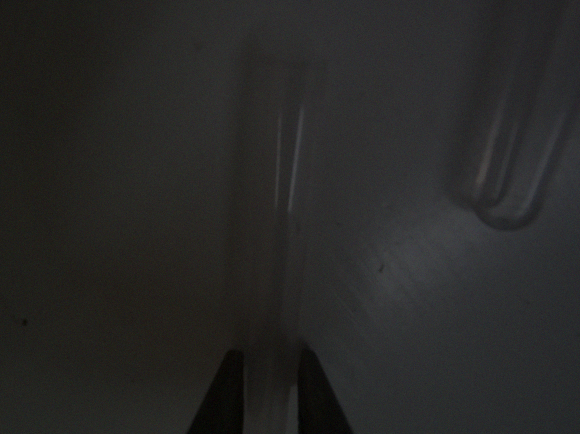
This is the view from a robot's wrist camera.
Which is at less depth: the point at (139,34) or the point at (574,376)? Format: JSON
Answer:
{"value": "point at (139,34)"}
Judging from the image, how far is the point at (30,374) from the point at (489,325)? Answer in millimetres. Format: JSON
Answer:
{"value_mm": 163}
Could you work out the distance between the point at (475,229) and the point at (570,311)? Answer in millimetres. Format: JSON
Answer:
{"value_mm": 38}
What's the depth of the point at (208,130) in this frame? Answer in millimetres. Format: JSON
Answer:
{"value_mm": 75}
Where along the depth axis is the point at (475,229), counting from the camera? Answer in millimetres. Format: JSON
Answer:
{"value_mm": 82}
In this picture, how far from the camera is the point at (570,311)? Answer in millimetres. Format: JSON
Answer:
{"value_mm": 89}
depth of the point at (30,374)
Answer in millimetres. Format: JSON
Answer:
{"value_mm": 104}
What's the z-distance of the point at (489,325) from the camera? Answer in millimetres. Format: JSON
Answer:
{"value_mm": 92}
